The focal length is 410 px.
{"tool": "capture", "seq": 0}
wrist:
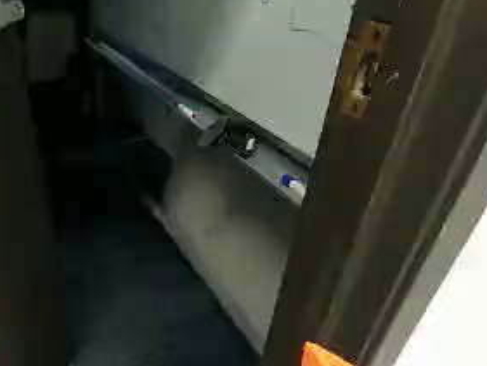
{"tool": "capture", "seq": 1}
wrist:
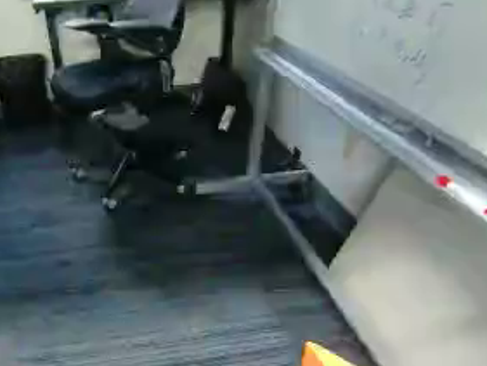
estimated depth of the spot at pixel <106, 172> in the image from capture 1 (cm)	219
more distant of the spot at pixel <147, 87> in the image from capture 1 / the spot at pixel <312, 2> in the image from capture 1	spot at pixel <147, 87> in the image from capture 1
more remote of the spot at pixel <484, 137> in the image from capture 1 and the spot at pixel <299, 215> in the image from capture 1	spot at pixel <299, 215> in the image from capture 1
